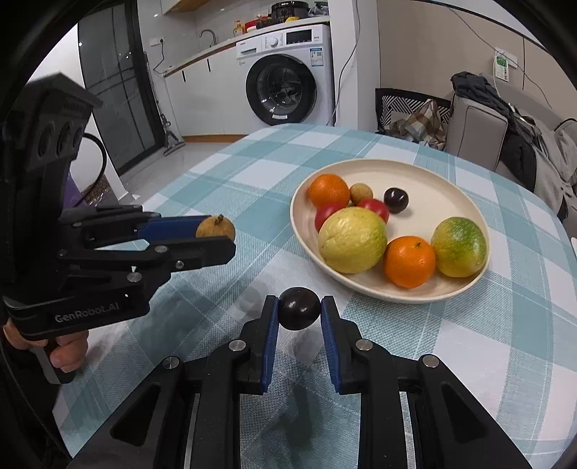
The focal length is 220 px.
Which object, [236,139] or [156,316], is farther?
[236,139]

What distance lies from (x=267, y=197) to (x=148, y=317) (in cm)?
18.7

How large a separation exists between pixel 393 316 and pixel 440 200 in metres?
0.157

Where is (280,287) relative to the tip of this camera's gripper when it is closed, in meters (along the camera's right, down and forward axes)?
(-0.016, -0.007, 0.044)

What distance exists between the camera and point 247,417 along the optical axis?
4.22 inches

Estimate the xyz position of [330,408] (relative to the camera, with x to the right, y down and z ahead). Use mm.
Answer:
(19, 96, 109)

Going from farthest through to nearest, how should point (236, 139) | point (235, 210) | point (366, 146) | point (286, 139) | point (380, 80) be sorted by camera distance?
1. point (236, 139)
2. point (380, 80)
3. point (286, 139)
4. point (366, 146)
5. point (235, 210)

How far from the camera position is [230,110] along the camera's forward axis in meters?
1.412

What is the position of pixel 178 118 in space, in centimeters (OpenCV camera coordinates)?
(-125.6, -137.7, 175.7)

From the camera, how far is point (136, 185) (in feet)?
4.984

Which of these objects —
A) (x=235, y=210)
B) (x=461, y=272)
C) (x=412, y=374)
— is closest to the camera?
(x=412, y=374)

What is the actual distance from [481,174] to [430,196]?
0.189m

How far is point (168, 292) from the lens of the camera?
0.178m

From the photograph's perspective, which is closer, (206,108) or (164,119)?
(206,108)

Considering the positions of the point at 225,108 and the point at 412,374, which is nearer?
the point at 412,374

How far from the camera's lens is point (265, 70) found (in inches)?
37.88

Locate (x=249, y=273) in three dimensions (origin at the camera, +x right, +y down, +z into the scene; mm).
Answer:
(-42, 20, 185)

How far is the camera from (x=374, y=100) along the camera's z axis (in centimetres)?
113.6

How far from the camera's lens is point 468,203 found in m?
0.183

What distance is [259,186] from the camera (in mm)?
280

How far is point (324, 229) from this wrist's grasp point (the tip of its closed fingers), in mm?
58

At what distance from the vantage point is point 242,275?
184 mm

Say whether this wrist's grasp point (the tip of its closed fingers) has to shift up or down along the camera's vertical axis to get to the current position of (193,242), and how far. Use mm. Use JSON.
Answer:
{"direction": "up", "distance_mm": 41}

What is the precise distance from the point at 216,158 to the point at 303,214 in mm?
271

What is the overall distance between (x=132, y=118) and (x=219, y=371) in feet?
8.132

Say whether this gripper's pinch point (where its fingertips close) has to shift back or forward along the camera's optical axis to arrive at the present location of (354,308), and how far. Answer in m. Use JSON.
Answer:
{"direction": "forward", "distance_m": 0.025}

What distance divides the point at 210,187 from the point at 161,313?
20.2 cm
